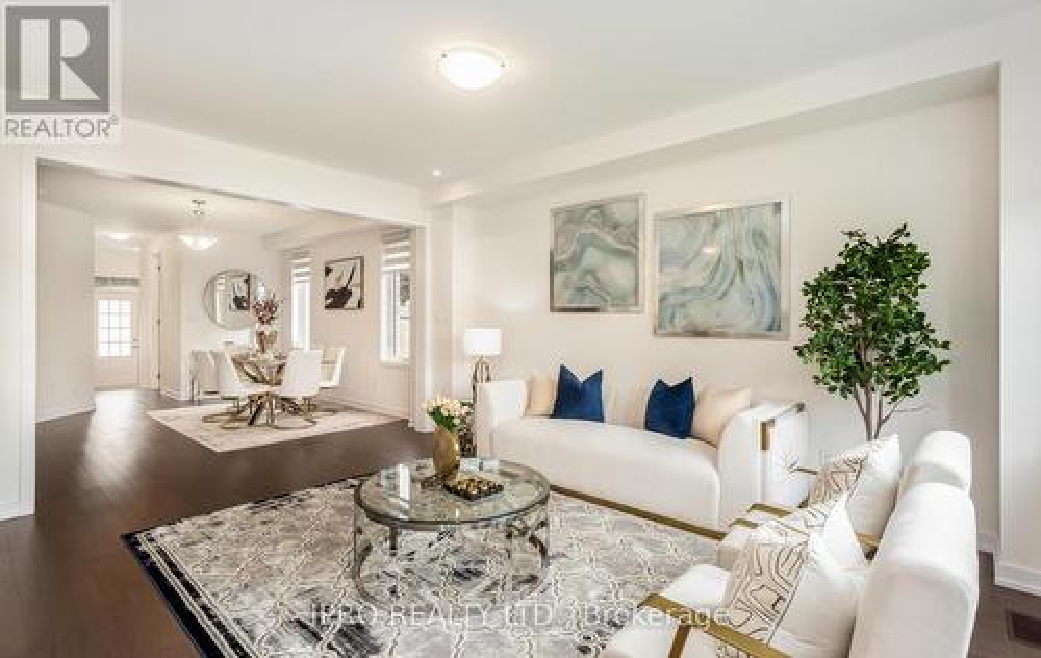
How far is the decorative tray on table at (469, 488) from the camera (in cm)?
259.6
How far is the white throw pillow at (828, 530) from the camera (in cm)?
142.4
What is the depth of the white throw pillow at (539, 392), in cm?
450.0
